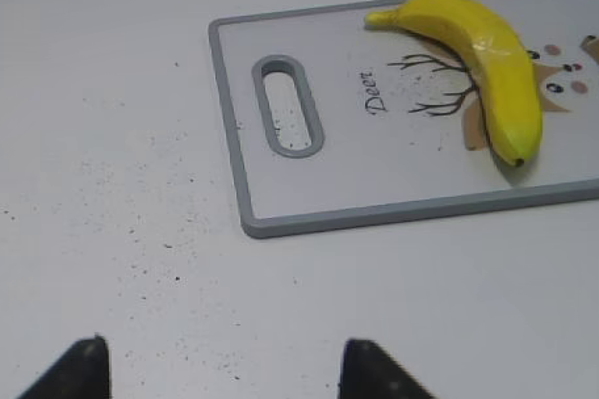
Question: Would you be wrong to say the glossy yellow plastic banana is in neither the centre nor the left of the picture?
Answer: no

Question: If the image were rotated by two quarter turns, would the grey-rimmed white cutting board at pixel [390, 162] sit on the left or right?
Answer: left

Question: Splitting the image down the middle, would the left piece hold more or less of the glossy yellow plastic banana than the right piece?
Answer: less

